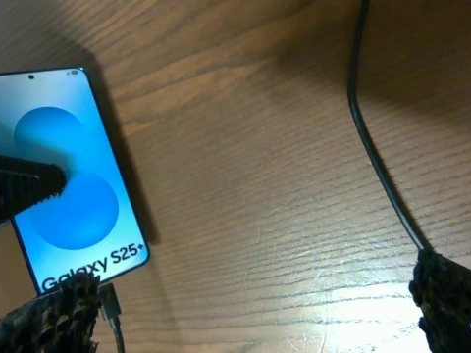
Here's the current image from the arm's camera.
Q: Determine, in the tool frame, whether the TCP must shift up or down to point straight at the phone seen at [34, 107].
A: It's up in the gripper's frame.
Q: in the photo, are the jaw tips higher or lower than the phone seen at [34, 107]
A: In the photo, the jaw tips appear lower than the phone seen at [34, 107].
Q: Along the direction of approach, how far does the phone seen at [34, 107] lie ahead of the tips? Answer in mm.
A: I'd say 145 millimetres.
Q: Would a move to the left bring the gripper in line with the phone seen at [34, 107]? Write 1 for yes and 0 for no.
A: 1
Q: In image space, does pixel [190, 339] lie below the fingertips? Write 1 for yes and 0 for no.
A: 1.
